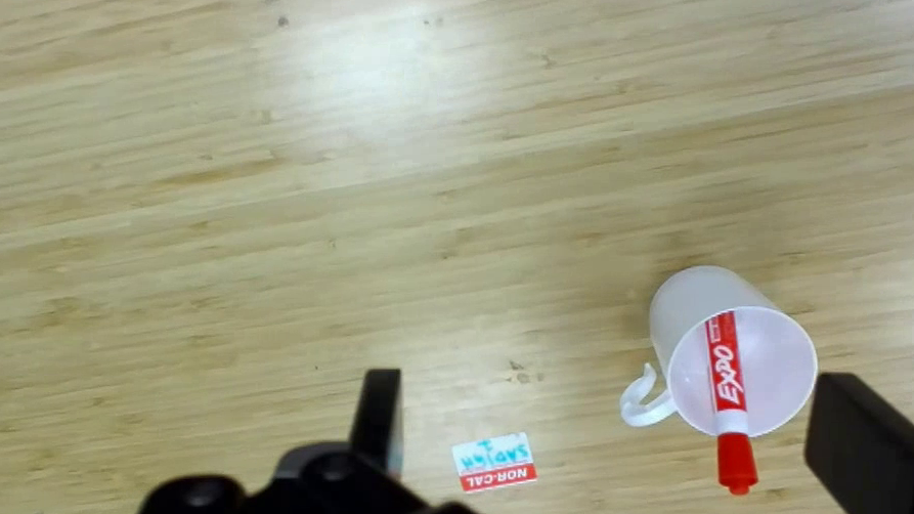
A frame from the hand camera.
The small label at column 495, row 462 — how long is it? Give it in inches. 2.1 in
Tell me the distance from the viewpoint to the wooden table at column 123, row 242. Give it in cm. 46.7 cm
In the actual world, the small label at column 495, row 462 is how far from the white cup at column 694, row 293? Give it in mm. 181 mm
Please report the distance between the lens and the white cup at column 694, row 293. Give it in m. 0.408 m
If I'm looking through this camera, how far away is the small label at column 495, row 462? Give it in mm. 504 mm
